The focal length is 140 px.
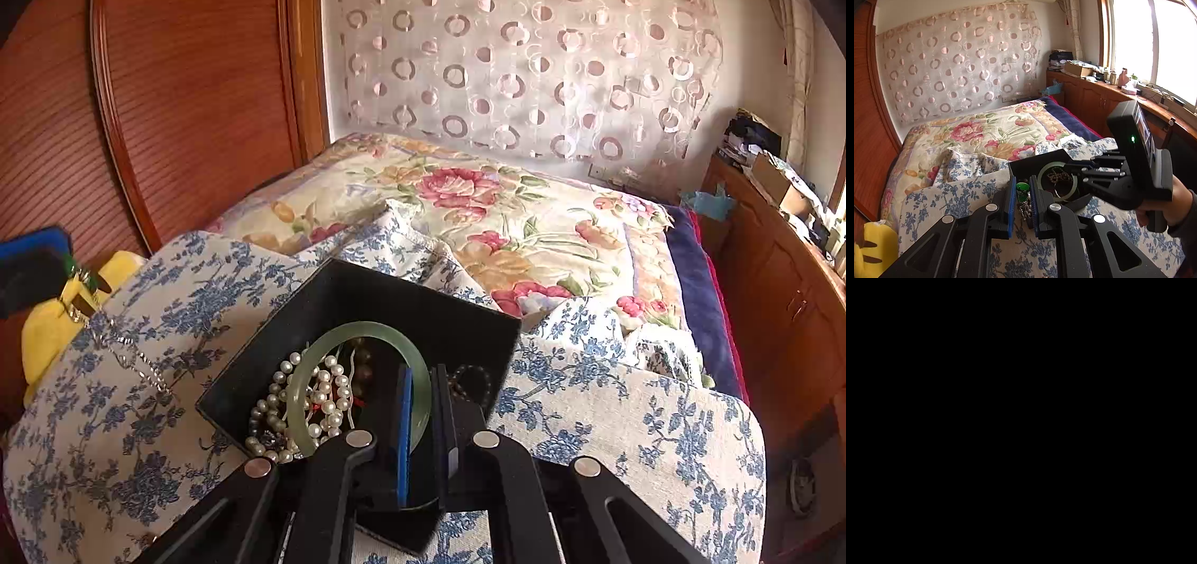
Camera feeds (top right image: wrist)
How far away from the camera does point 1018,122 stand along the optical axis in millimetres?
1135

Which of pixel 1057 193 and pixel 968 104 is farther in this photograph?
pixel 968 104

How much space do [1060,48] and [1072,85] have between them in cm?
81.6

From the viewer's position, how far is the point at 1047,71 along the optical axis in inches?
81.64

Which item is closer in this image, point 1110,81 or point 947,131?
point 947,131

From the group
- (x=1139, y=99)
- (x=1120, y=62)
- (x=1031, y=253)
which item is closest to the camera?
(x=1031, y=253)

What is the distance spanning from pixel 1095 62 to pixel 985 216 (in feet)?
7.160

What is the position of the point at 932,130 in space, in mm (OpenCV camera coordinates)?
(-804, -85, 1048)

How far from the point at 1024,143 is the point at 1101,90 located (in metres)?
1.064

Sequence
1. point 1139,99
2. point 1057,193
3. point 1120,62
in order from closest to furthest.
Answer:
point 1057,193, point 1139,99, point 1120,62

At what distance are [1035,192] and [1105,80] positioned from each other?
186.2 centimetres

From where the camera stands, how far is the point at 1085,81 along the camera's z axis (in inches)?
57.99

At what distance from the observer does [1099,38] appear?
1.373 m

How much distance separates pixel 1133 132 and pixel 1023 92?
2.120 meters

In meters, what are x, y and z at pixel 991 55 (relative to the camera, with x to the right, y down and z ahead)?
(-0.448, -1.137, 1.660)

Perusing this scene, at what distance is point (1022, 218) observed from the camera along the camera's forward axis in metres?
0.237

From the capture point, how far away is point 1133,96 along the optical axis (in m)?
1.028

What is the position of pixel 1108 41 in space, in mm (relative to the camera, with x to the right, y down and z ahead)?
(1134, -1340, 1355)

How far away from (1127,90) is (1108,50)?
2.770 ft

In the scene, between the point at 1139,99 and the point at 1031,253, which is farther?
the point at 1139,99

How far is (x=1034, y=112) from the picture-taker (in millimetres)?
1265

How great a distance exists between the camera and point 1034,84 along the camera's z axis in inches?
82.94

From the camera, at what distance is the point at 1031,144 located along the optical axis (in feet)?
2.910
